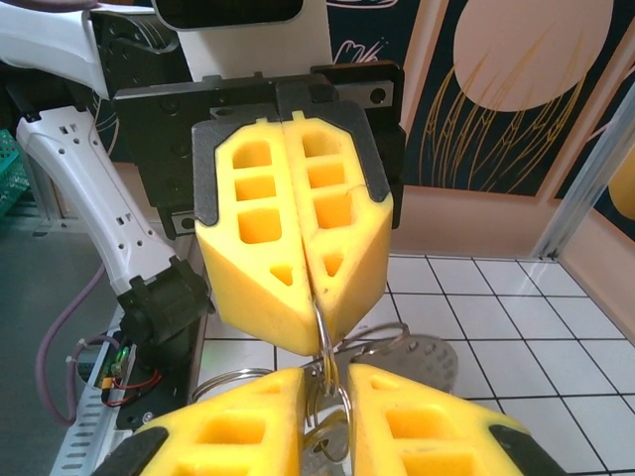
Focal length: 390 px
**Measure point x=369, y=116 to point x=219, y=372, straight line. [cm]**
43.9

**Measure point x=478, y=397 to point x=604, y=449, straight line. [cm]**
15.9

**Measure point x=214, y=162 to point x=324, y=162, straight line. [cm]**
3.0

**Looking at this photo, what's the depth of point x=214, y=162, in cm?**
10.7

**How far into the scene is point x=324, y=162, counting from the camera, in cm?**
10.7

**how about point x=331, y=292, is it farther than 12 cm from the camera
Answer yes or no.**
No.

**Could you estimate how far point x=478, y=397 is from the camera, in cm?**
53.4

